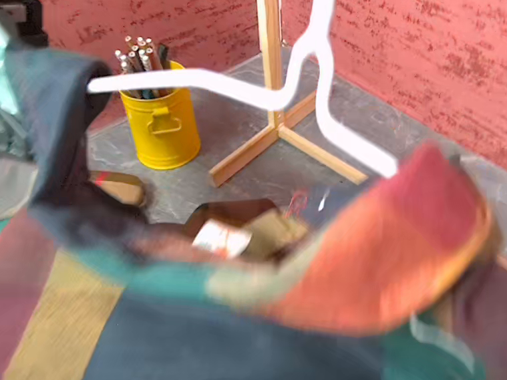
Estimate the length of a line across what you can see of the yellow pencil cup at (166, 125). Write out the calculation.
Physical size ≈ 8.6 cm
Edges: (132, 133), (195, 120)
Size in pixels = √((195 - 132)² + (133 - 120)²) = 64 px
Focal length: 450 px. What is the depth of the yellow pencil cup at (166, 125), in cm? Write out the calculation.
Depth = focal length · physical size / size in pixels = 450 · 8.6 / 64 = 60.5 cm
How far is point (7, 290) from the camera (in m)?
0.201
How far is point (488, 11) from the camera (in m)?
0.580
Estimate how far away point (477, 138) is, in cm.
68.2
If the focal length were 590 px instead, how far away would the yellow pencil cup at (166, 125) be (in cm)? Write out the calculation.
Depth = focal length · physical size / size in pixels = 590 · 8.6 / 64 = 79.3 cm
